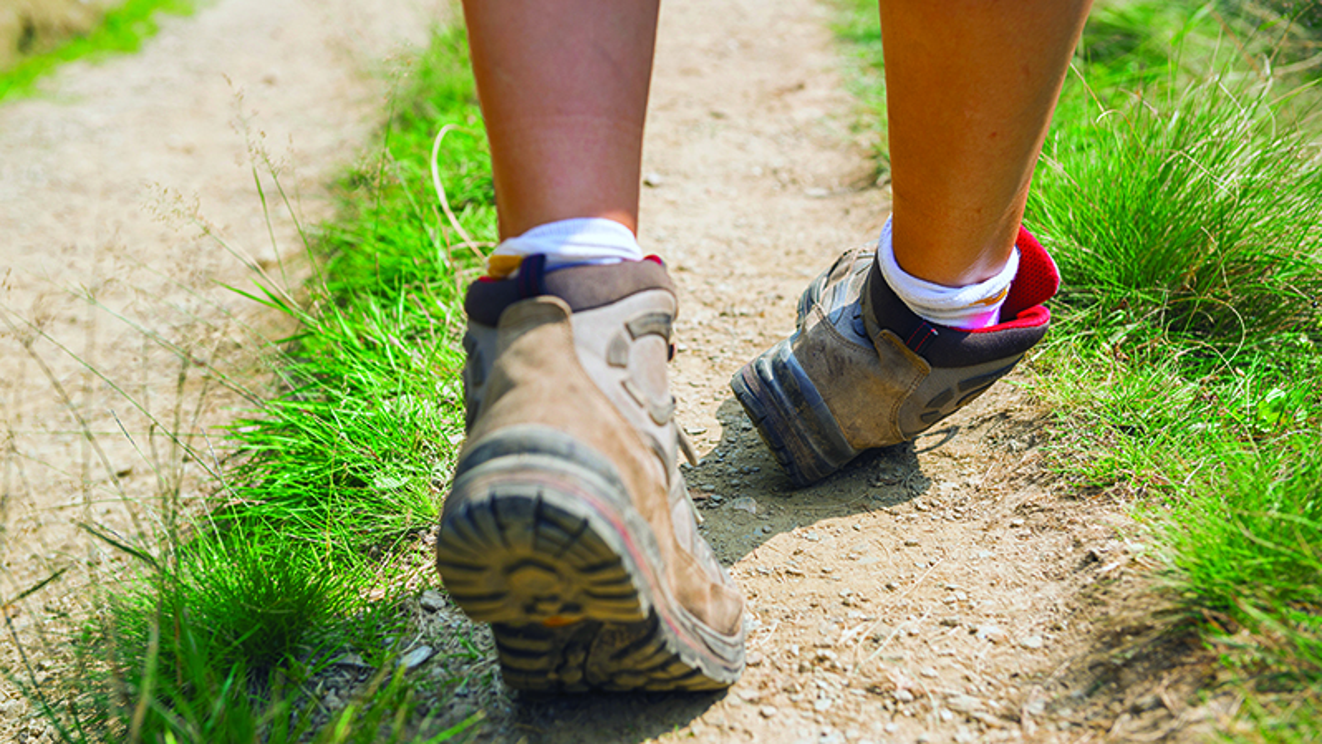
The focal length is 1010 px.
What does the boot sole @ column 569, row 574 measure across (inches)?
3.2 inches
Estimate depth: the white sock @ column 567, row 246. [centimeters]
48.4 centimeters
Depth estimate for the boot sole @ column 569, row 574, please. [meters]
0.424 meters
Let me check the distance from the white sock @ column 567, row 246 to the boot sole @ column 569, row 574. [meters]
0.158 meters
